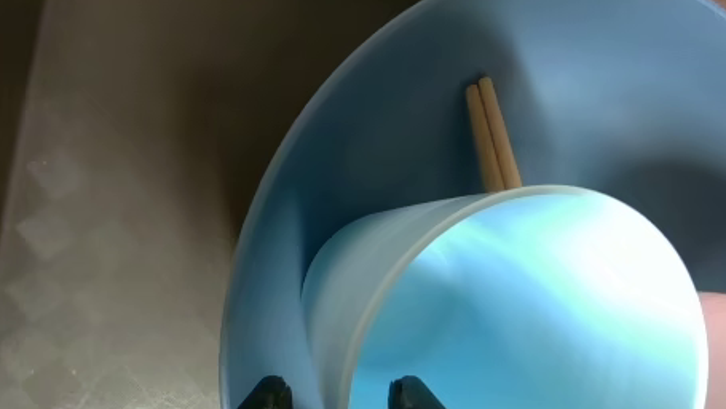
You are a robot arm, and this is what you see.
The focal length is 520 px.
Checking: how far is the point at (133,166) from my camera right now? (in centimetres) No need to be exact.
That's 15 cm.
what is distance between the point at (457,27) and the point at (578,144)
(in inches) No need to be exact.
Close to 3 in.
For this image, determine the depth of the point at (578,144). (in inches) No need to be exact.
The point at (578,144) sits about 7 in away.
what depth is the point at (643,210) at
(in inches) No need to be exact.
Maybe 8 in.
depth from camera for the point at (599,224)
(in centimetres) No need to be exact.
It's about 11 cm away.
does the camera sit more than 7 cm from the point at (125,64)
yes
